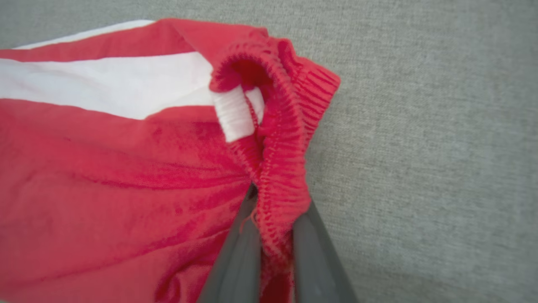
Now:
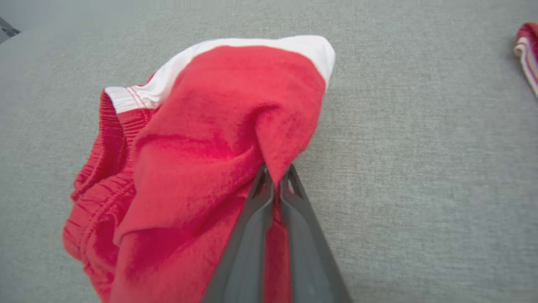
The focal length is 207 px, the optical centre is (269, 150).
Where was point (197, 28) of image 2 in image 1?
out of view
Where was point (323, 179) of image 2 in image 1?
[478, 191]
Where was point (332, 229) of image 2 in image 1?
[485, 268]
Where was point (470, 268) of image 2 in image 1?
out of view
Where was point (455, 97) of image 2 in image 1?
out of view
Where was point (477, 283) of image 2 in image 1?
out of view
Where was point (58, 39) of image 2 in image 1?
out of view
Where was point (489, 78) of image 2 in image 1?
out of view
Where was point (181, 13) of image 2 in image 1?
out of view
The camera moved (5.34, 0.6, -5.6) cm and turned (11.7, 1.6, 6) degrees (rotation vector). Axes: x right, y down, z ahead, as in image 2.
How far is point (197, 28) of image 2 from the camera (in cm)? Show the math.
Match in image 1: out of view, so can't triangulate
Depth ~ 23.4 cm
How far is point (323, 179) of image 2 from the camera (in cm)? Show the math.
Match in image 1: (478, 191)
Lens distortion: too large to triangulate
Depth ~ 14.0 cm
